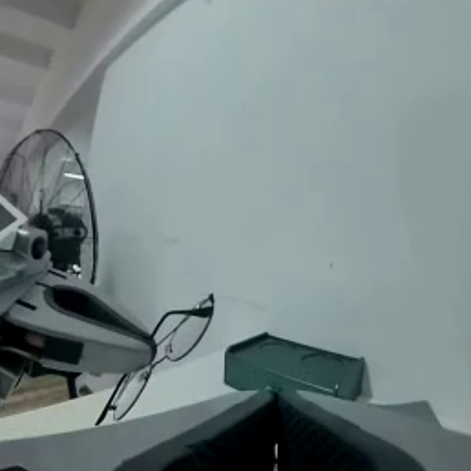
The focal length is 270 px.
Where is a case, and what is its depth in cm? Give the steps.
Location: (294, 369)
Endpoints: (224, 358), (366, 372)
Span in pixels = √((366 - 224)² + (372 - 358)²) = 143 px
Actual span ≈ 28.3 cm
Depth = focal length × actual span / span in pixels = 270 × 28.3 / 143 = 53.4 cm
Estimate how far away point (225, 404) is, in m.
0.10
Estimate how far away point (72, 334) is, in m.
0.15
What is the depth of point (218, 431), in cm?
7.5
